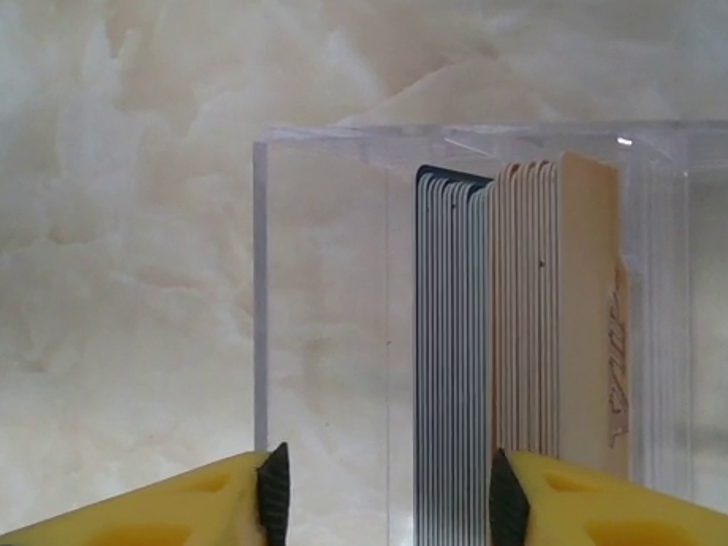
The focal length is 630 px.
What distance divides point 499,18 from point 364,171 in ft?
0.18

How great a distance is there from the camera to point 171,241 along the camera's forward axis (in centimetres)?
19.6

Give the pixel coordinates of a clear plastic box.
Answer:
[322,257]

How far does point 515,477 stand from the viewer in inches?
3.20

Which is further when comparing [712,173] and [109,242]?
[109,242]

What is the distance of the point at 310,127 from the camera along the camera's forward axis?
182mm

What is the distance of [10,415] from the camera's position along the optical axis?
0.22m

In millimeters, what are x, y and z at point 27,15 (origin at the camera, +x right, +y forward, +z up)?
(-115, 212, 89)

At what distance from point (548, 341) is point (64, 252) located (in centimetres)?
17.1

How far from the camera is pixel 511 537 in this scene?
8.4cm

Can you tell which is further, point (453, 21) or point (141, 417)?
point (141, 417)

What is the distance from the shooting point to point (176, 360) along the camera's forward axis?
0.645 feet

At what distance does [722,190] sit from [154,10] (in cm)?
17.5

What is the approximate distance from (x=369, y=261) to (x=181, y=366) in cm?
6.9

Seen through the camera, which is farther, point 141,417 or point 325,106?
point 141,417

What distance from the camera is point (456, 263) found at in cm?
10.0

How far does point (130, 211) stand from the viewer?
20.1cm

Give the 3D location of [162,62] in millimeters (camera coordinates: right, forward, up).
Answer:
(-64, 196, 67)

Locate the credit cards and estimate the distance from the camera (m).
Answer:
(451,383), 0.100 m
